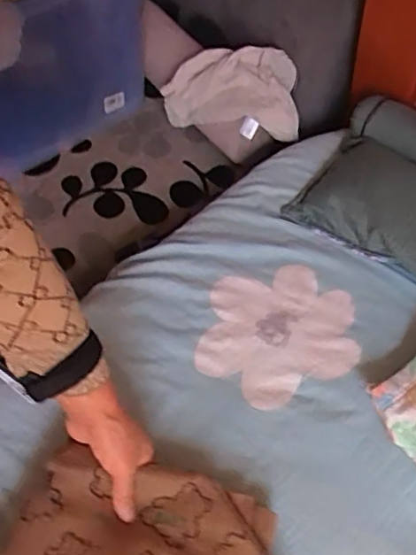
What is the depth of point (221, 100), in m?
0.88
